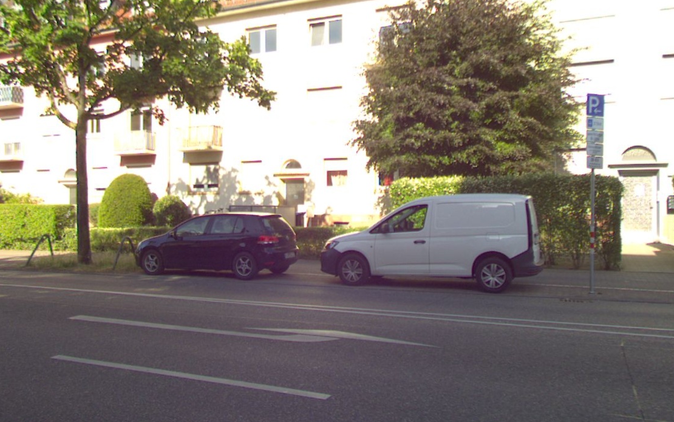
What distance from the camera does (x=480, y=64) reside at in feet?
59.3

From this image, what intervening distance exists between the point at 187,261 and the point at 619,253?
1028 centimetres

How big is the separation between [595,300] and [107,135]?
26156mm

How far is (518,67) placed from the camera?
58.7 ft

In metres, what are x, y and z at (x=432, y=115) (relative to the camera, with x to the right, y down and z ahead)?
(2.78, -2.73, 17.87)

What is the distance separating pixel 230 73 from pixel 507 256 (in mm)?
8069

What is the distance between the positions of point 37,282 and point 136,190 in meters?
14.9

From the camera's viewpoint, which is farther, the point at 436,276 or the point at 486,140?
the point at 486,140

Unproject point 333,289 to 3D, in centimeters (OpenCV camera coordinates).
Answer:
(-9, 154, 1233)

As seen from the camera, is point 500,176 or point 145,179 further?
point 145,179

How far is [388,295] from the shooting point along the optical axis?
11284 millimetres

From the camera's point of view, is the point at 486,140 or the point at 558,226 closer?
the point at 558,226

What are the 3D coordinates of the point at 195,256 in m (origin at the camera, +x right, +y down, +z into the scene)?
(-3.24, 1.01, 13.65)

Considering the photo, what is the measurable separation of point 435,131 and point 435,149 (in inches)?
30.6

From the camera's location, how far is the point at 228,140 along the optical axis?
27738 mm

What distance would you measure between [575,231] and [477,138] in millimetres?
4193

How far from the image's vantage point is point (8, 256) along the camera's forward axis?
68.7 feet

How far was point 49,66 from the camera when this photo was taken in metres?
16.1

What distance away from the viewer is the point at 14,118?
33205mm

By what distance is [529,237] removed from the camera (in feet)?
36.9

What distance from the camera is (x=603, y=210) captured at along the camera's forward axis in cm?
1499

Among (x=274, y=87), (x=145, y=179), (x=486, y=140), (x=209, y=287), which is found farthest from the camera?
(x=145, y=179)

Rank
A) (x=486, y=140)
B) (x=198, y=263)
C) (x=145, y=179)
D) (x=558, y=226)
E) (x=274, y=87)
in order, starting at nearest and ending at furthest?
(x=198, y=263)
(x=558, y=226)
(x=486, y=140)
(x=274, y=87)
(x=145, y=179)
